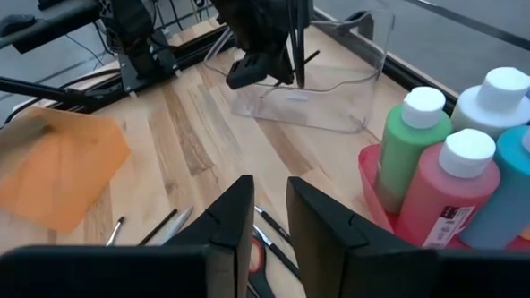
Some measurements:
**Scrolling through this picture from its upper end, which of the blue bottle at x=500, y=221 or the white cap at x=469, y=149 do you come across first?**
the white cap

**Suppose the photo fades out column by column, beginning on the right. Is the blue bottle at x=500, y=221 gone before the middle of the picture?**
yes

**If each object's y is its pixel distance from the top edge of the image, which is farther from zero, the white cap at x=469, y=149 or the blue bottle at x=500, y=221?**
the blue bottle

